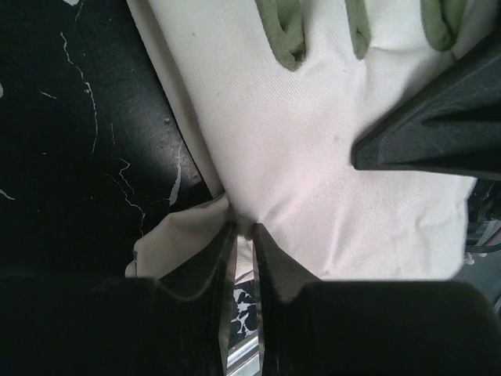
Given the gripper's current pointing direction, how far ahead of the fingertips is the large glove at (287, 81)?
3.5 centimetres
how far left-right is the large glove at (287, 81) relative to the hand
1.8 centimetres right
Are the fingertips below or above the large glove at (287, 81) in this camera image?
below
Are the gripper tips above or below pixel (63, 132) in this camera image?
below
